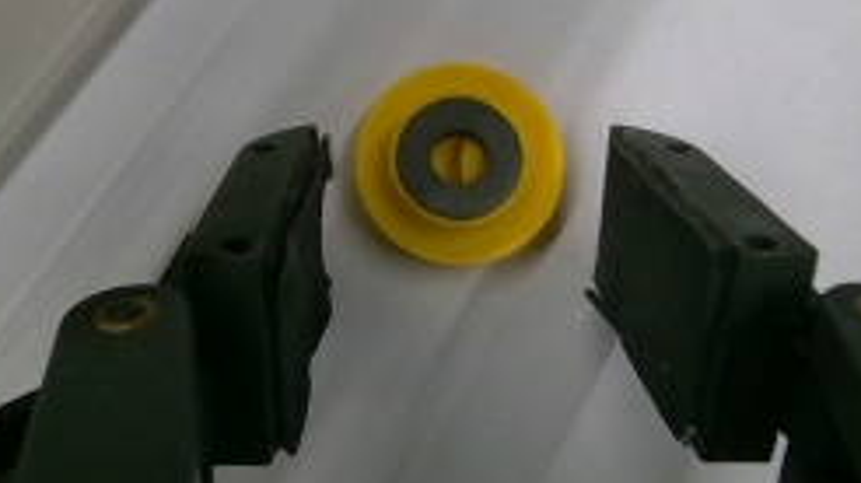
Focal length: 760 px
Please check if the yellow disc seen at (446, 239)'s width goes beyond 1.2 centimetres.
yes
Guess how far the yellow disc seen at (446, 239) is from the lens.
Approximately 10.8 centimetres.
